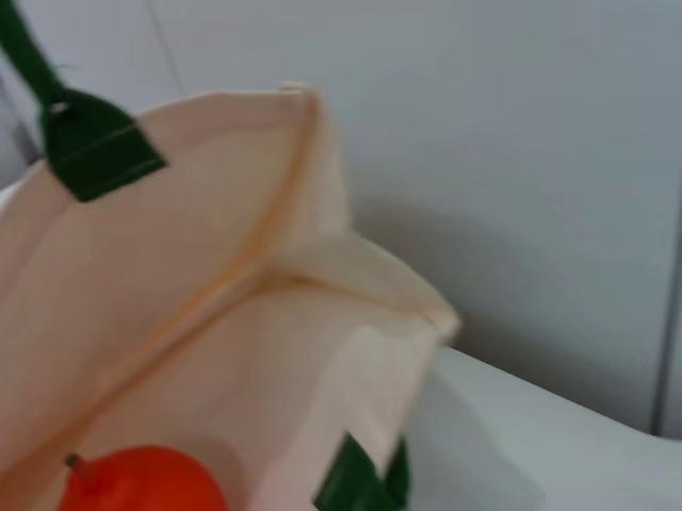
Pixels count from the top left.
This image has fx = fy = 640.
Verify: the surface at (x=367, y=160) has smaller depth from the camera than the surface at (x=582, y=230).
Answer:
no
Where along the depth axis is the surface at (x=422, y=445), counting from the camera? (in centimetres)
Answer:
roughly 36.3 cm
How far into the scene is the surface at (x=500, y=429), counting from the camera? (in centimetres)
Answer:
roughly 36.2 cm
